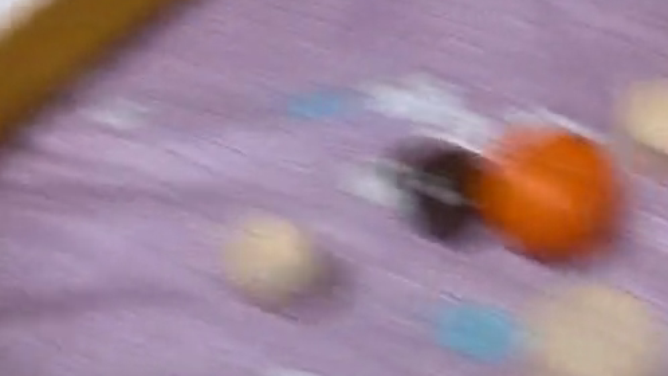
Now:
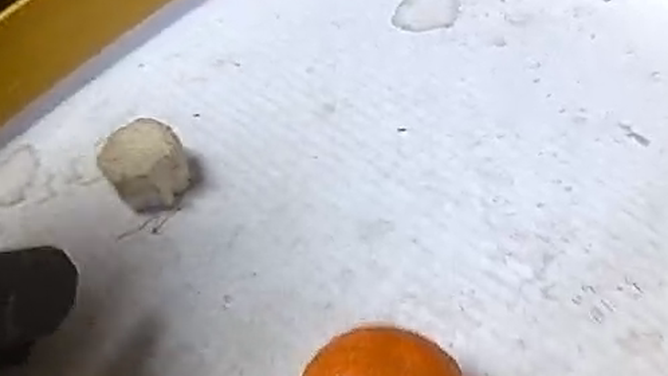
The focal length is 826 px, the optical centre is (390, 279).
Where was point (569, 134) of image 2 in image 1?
out of view
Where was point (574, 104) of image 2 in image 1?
out of view
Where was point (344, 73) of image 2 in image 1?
out of view
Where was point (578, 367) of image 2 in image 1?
out of view
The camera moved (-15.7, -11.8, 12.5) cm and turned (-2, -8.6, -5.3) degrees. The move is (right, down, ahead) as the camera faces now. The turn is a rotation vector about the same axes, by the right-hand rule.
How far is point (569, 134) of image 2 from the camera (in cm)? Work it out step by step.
In image 1: out of view, so can't triangulate
Depth by eye ≈ 22.5 cm
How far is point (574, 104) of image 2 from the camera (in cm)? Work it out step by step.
In image 1: out of view, so can't triangulate
Depth by eye ≈ 23.1 cm
